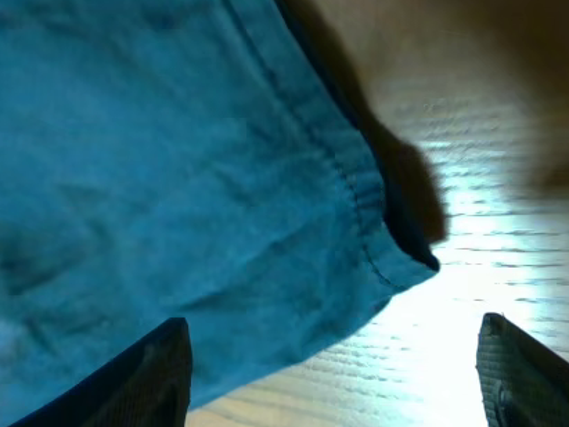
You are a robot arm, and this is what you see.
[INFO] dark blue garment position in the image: (100, 121)
